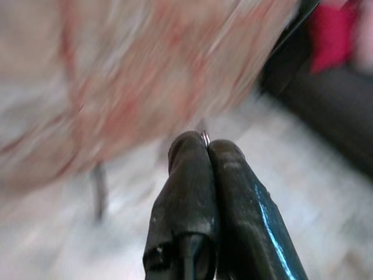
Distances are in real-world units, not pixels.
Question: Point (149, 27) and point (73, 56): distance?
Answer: 0.133 meters

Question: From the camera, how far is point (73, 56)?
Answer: 0.340 meters

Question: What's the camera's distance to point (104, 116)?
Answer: 0.476 meters

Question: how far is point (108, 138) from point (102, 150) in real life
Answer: 0.038 meters

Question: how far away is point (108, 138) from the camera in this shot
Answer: 0.540 meters

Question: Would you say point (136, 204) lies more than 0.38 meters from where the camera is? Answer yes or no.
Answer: yes

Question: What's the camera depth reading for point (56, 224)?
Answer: 0.725 meters

